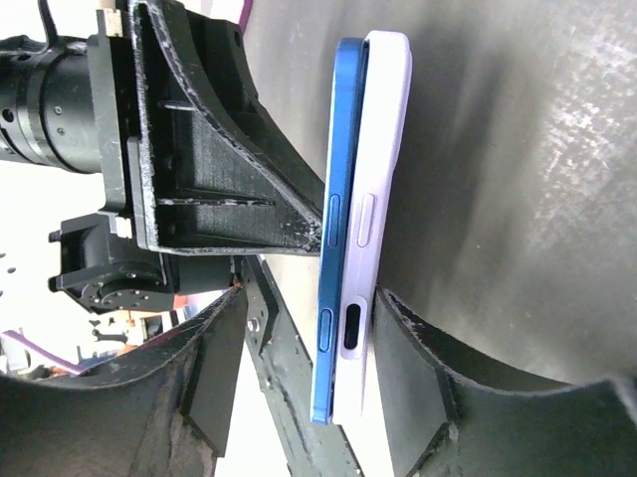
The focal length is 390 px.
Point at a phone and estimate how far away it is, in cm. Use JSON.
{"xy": [388, 81], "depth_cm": 11.3}
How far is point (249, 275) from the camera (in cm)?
35.8
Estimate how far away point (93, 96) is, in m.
0.15
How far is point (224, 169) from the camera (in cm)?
16.6
